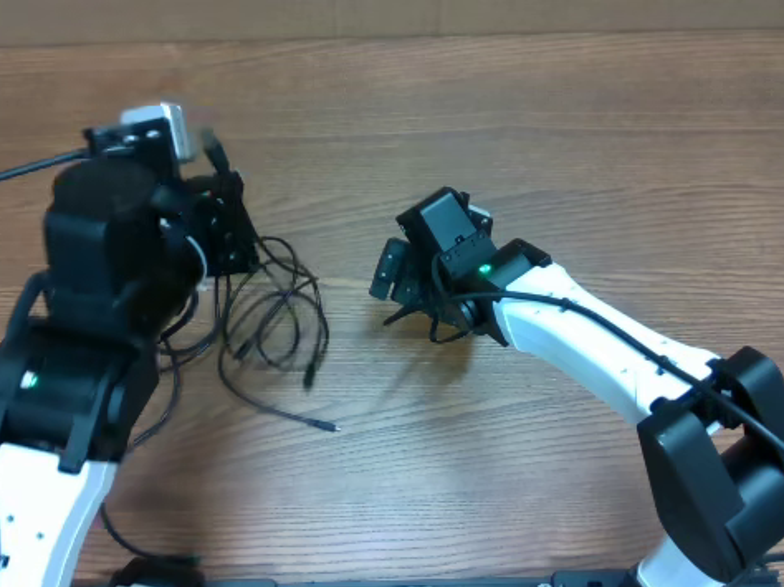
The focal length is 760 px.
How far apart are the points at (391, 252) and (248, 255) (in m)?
0.28
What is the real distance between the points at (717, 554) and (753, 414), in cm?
9.4
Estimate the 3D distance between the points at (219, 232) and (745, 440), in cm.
38.7
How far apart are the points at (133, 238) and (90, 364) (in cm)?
7.7
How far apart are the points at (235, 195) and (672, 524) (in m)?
0.38
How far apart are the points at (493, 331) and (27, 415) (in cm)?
36.8
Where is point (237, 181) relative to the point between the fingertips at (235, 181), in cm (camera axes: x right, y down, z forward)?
0.2, 0.1, -0.6
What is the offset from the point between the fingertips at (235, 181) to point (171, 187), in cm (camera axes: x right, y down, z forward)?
-3.7, 1.6, -6.8
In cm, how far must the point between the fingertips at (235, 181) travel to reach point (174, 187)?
8.0
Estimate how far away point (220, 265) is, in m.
0.57
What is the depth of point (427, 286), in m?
0.77
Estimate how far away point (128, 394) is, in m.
0.44
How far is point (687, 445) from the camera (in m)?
0.44
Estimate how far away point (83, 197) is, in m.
0.43
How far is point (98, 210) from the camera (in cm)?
41.9
